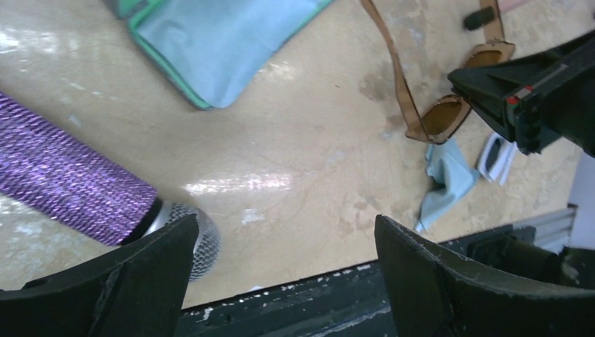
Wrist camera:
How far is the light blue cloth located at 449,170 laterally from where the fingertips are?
right 166 millimeters
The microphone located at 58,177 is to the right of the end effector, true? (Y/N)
N
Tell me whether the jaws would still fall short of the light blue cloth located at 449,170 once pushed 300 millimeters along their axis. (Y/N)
N
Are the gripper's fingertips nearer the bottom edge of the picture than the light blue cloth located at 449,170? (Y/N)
Y
